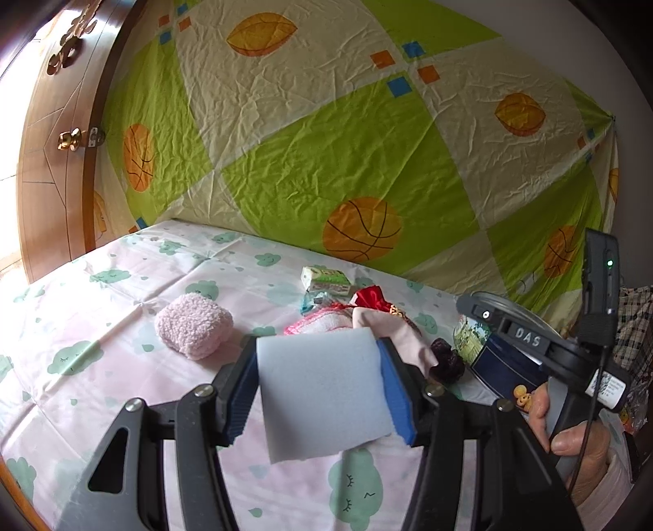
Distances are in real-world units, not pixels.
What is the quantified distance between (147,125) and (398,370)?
2.180 feet

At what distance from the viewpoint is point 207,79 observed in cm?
35.5

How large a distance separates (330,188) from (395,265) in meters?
0.214

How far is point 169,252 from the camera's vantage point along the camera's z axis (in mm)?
381

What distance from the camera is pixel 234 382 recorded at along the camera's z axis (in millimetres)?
78

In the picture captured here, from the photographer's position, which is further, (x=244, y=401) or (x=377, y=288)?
(x=377, y=288)

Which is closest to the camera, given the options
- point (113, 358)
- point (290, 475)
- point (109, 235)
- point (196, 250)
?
point (290, 475)

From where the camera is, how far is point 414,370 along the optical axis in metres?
0.088

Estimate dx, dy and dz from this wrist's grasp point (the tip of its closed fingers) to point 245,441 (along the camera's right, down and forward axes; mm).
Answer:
(-55, 86, 22)

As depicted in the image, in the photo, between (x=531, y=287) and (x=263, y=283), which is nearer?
(x=263, y=283)

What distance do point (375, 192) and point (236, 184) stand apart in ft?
0.898

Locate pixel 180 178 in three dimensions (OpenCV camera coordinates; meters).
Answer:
(-0.306, -0.223, 0.458)

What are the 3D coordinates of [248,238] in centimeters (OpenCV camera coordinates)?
(-15.1, -8.7, 51.8)

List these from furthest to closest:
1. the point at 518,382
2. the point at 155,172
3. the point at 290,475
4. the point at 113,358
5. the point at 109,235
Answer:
the point at 109,235, the point at 155,172, the point at 518,382, the point at 113,358, the point at 290,475

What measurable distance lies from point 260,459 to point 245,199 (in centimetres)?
45.3

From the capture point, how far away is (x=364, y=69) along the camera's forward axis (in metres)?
0.332

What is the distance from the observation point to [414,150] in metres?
0.390

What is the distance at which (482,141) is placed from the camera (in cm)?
35.9

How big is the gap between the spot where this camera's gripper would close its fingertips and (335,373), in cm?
3.2

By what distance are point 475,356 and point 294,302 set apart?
0.889ft

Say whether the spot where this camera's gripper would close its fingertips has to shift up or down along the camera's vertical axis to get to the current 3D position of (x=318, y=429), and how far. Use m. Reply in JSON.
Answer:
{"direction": "down", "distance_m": 0.025}

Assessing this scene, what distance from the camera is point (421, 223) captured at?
45.5 cm

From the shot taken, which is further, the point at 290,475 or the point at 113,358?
the point at 113,358

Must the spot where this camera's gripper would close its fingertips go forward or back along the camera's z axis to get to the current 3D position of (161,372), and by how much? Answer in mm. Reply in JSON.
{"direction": "forward", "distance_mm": 50}

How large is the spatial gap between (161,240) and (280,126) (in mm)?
315

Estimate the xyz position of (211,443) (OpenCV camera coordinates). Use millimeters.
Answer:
(-30, 45, 53)

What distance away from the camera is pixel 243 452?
0.144 meters
